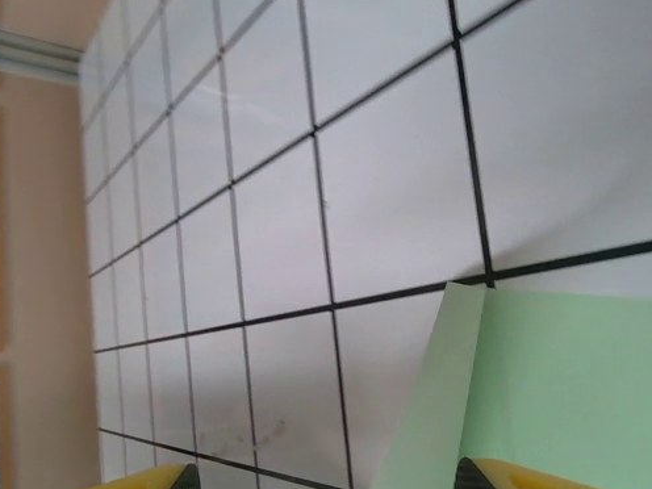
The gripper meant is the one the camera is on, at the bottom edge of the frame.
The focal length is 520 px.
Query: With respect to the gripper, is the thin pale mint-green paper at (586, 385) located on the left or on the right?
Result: Right, that's it.
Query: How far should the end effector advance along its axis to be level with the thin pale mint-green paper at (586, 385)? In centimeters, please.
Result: 8 cm forward.
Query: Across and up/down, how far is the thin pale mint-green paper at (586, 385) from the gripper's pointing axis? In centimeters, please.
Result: It's 9 cm right and 3 cm down in the gripper's frame.
